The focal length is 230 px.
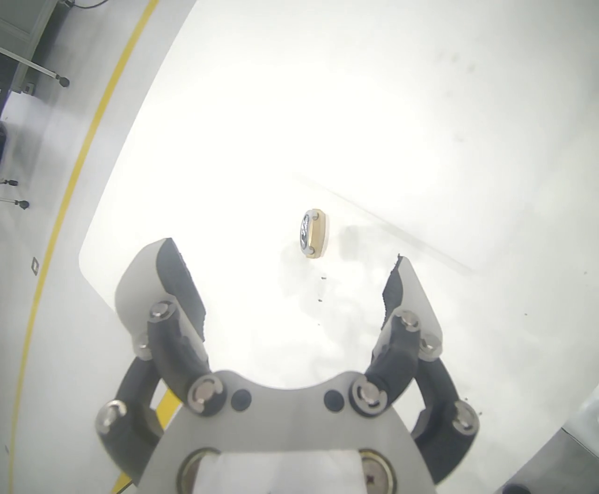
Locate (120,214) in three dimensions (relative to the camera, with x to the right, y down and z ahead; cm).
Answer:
(-25.1, -4.8, 32.1)

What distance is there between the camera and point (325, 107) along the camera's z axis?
0.746 ft

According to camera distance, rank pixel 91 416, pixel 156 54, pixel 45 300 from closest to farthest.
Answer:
pixel 156 54 → pixel 91 416 → pixel 45 300

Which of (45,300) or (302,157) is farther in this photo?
(45,300)

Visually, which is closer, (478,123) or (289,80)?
(478,123)

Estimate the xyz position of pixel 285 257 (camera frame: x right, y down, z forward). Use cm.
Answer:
(-0.6, 1.2, 24.2)

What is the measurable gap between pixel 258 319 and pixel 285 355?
0.049 m

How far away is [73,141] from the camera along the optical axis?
1597mm

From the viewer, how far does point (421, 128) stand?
20.0 cm

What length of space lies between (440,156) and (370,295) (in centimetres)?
14.2

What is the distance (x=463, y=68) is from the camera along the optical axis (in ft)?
0.616

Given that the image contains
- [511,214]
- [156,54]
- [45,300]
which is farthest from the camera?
[45,300]

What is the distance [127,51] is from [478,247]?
2167 mm

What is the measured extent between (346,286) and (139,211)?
0.296 m

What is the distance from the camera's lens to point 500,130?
0.180m

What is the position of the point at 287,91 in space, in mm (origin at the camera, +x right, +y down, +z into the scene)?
(-4, -170, 240)

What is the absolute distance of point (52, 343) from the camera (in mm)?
1758

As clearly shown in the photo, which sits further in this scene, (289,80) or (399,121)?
(289,80)

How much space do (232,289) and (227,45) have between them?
0.301 metres

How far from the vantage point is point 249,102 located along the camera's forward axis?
0.255 metres

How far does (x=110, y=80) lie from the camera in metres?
1.438

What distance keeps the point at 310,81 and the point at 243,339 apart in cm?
29.6

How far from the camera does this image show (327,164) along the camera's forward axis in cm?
22.7
